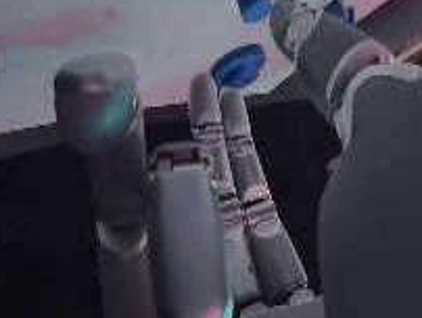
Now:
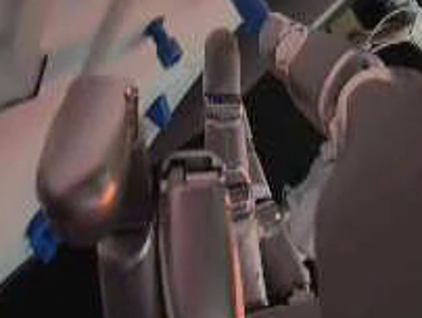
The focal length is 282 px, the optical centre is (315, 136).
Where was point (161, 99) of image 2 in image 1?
[353, 12]
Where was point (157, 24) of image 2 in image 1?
out of view
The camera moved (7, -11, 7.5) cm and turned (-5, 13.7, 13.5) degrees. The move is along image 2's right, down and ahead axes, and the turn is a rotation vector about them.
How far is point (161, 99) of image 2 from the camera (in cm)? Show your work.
In image 1: (353, 12)
Lens distortion: too large to triangulate
Depth ≈ 21.4 cm
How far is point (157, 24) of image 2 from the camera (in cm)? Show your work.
In image 1: out of view, so can't triangulate
Depth ≈ 13.0 cm
